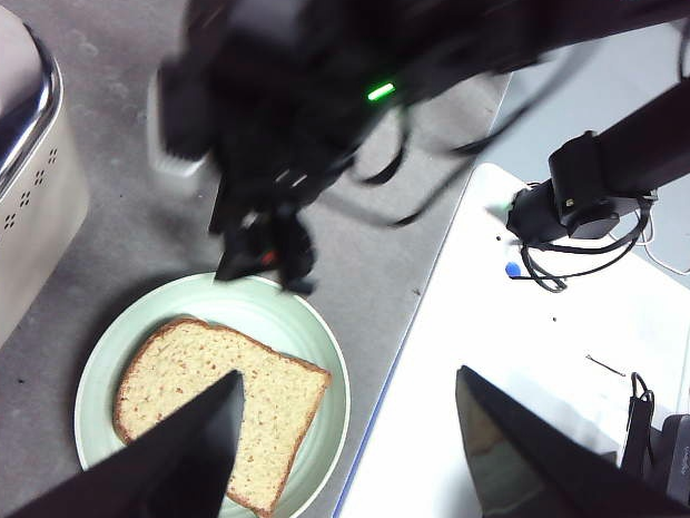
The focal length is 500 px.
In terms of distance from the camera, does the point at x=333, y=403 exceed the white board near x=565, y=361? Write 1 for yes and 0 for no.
0
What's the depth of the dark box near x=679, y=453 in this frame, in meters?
It's about 0.509 m away.
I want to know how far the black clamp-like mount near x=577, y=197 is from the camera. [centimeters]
The camera is 44.4 cm from the black clamp-like mount near x=577, y=197.
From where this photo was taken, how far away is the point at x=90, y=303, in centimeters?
The depth is 39.2 cm.
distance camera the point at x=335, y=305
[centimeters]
Depth: 46.4 cm.
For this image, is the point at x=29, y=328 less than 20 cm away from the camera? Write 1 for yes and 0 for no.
0
